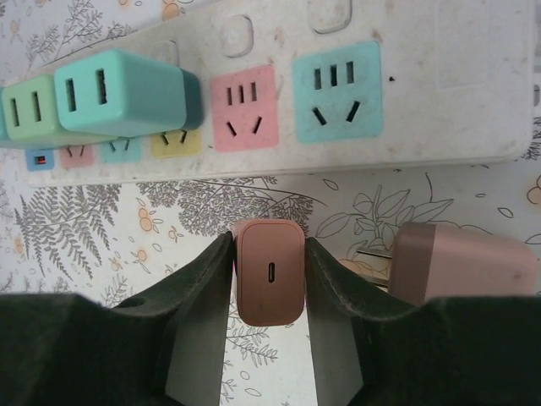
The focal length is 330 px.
<question>If the photo were read like a map with north at the top, which of the power strip at (x=423, y=110) or the pink plug at (x=269, y=279) would be further south?</question>
<answer>The pink plug</answer>
<question>After rotating the image 360 degrees, does the pink plug at (x=269, y=279) appear to the left of the power strip at (x=423, y=110)?</question>
<answer>Yes</answer>
<question>Which side of the pink plug at (x=269, y=279), right or left from the camera's view, can a gripper come in from sideways with no risk of bumping the power strip at (x=423, y=110)?</question>
<answer>Left</answer>
